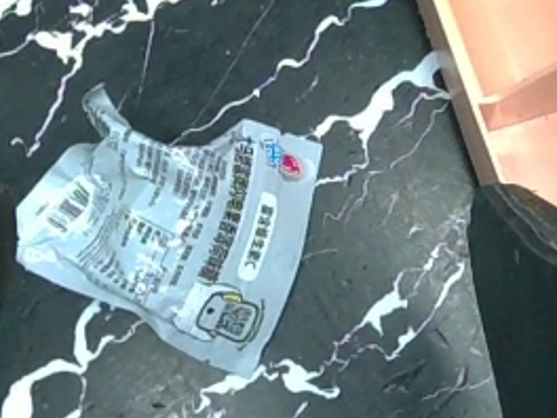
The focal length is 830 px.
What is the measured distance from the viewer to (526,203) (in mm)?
131

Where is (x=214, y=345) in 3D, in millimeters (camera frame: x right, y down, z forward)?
(-22, 47, 298)

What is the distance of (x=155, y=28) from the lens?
331 mm

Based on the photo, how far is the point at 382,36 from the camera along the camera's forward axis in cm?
31.7

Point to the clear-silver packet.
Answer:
[171,235]

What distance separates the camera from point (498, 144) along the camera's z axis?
300mm

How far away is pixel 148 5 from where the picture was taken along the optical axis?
0.333m

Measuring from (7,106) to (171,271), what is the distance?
0.353 feet

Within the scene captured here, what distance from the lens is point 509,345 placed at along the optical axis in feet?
0.434

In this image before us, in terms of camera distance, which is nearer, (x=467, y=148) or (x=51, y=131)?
(x=467, y=148)

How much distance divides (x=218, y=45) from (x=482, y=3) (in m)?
0.104

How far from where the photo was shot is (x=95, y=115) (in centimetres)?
29.0

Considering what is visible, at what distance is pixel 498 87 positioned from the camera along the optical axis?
11.18 inches

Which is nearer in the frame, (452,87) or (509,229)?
(509,229)

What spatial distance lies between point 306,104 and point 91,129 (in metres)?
0.086

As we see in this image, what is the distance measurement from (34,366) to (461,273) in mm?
160

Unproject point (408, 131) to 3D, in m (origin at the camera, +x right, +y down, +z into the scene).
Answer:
(0.049, -0.029, 0.310)

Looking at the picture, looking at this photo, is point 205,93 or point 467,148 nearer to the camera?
point 467,148
